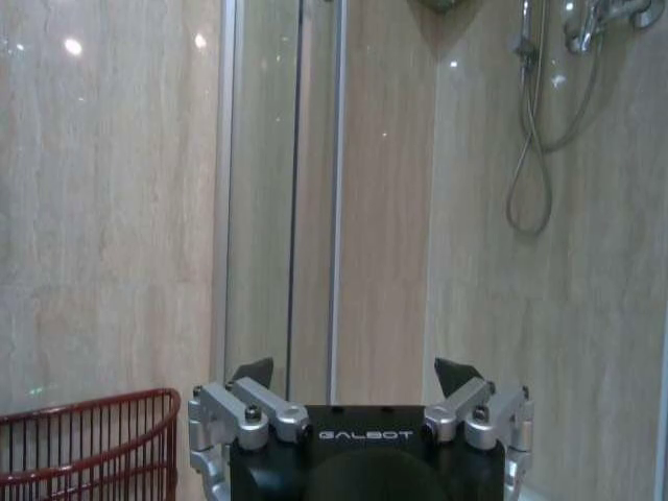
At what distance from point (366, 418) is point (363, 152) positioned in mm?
1111

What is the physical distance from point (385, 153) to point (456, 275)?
1.420ft

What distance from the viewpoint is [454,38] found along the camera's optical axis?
1329mm

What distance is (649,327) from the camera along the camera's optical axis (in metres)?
0.841

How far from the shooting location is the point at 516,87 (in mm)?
1126

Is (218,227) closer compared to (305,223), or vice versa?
(305,223)

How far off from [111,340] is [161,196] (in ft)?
0.923

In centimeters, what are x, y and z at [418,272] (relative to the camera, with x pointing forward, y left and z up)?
(136.4, -33.0, -5.8)

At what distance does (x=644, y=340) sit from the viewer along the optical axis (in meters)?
0.849

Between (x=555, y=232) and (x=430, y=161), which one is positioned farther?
(x=430, y=161)

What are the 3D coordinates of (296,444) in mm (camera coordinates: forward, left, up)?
(122, 14, -52)

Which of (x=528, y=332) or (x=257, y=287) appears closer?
(x=257, y=287)

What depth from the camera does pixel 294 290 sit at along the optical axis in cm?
60.5

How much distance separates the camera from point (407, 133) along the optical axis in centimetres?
130.7

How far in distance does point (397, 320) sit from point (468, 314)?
26.0 cm

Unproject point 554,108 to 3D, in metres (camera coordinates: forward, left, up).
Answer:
(1.032, -0.670, 0.333)

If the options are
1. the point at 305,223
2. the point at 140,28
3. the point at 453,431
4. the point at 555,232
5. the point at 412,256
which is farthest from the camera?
the point at 412,256

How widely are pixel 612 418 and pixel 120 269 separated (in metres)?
1.284

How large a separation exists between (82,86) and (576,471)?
146.1cm

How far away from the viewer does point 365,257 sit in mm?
1219

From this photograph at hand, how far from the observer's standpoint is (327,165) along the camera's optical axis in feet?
1.861

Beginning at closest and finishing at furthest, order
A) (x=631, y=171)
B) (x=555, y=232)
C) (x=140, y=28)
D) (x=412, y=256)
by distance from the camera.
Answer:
(x=140, y=28) < (x=631, y=171) < (x=555, y=232) < (x=412, y=256)

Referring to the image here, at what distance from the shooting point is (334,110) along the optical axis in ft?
1.838
